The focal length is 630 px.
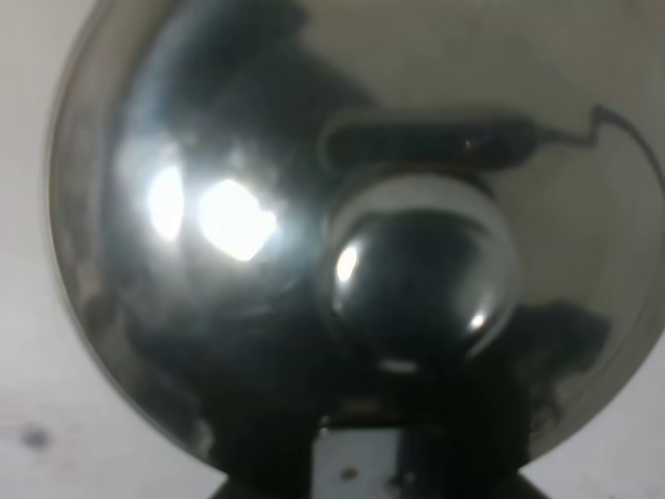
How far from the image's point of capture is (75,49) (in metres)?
0.225

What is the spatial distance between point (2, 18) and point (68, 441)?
158mm

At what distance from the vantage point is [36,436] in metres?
0.248

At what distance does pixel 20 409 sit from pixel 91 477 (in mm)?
39

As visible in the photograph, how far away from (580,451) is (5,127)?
0.832ft

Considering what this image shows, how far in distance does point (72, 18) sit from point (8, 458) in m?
0.168

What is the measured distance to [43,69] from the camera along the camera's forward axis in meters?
0.226

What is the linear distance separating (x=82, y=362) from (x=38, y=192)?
6.6cm

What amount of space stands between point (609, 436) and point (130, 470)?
0.193m

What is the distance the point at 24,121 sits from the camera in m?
0.229

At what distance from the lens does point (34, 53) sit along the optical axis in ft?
0.739

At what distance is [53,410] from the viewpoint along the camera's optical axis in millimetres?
247

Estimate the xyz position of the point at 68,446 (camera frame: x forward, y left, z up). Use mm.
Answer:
(249, 104, -76)

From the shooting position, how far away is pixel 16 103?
22.8 centimetres

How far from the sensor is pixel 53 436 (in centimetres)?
24.8

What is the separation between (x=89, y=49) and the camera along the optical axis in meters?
0.224

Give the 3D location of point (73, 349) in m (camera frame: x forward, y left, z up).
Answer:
(0.243, 0.100, -0.038)

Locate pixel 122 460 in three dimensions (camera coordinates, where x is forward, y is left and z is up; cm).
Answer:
(25.1, 8.4, -8.2)
